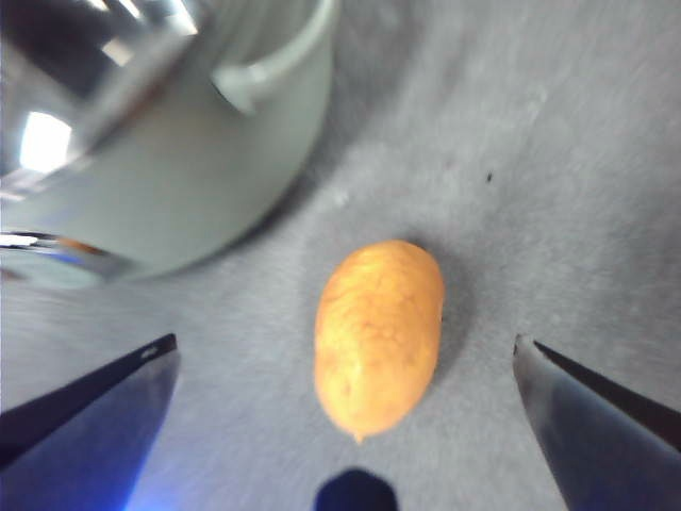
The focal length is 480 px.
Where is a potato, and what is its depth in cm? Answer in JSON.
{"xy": [378, 333], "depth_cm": 19.7}
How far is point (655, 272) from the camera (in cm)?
24.3
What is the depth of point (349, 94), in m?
0.307
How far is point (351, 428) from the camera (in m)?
0.202
